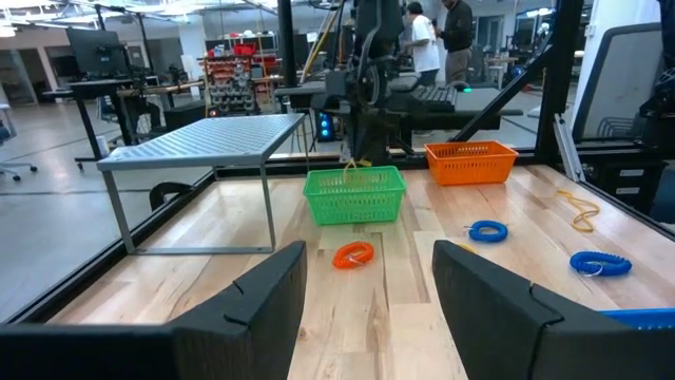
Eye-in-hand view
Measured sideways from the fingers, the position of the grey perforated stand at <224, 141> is 0.175 meters to the left.
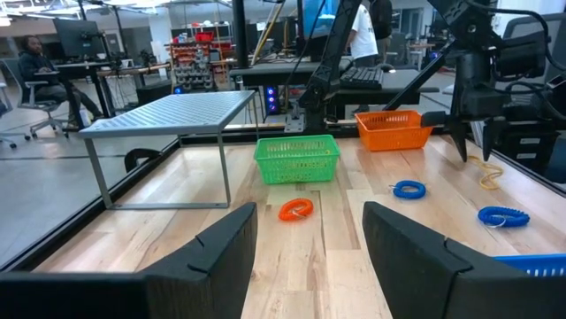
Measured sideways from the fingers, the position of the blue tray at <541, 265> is 0.202 meters to the right.
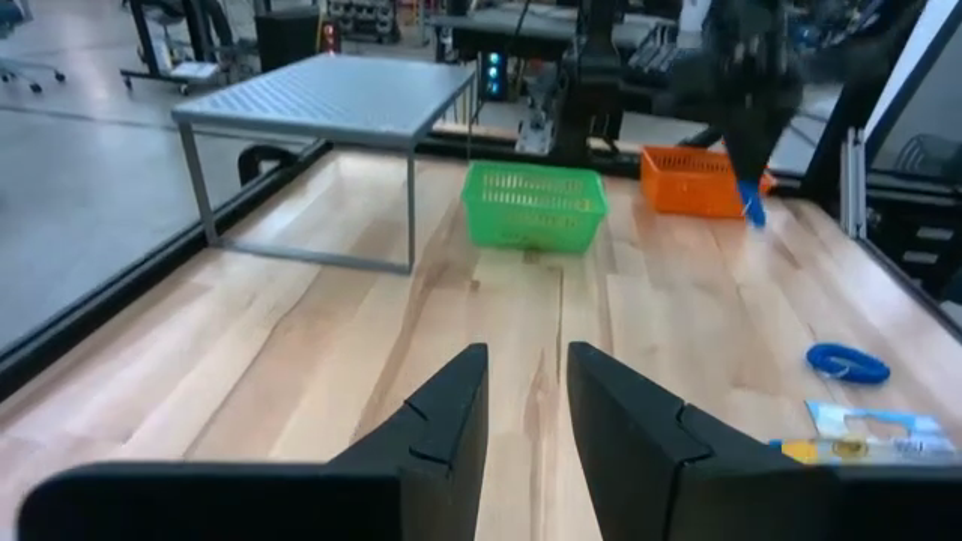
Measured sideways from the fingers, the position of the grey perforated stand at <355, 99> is 0.139 meters to the left.
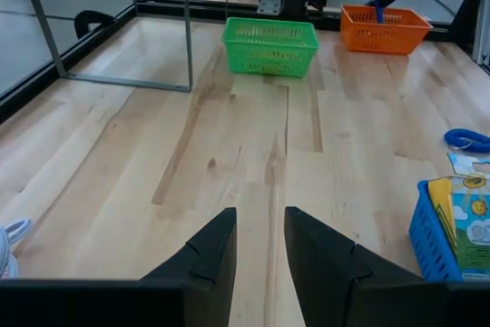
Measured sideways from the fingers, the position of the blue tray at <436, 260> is 0.138 meters to the right.
